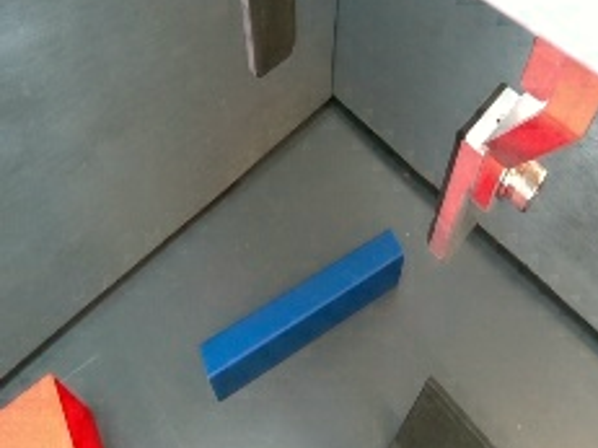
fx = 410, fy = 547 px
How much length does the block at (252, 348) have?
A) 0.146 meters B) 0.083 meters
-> A
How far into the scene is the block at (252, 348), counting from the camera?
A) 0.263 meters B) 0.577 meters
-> A
